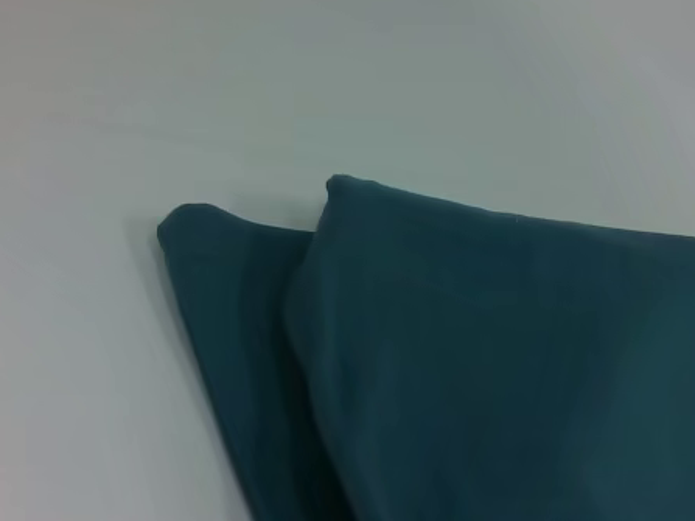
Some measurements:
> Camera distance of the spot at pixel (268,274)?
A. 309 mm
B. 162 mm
A
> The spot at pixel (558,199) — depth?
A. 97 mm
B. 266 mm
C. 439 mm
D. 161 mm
C
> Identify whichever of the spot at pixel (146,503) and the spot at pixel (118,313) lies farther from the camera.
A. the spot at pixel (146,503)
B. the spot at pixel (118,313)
B
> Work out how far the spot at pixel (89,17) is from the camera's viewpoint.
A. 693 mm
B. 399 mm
B
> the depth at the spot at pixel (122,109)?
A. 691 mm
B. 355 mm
B
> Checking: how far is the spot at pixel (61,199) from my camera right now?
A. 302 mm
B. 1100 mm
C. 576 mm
A
